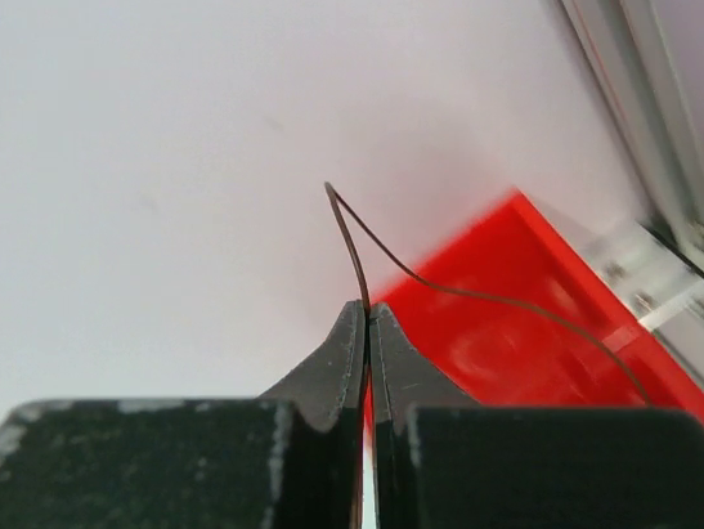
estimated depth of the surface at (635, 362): 20.9 cm
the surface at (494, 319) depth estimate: 32.5 cm
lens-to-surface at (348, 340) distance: 11.2 cm
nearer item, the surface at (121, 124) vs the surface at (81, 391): the surface at (121, 124)
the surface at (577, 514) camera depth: 2.9 cm
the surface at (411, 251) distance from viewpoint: 31.8 cm
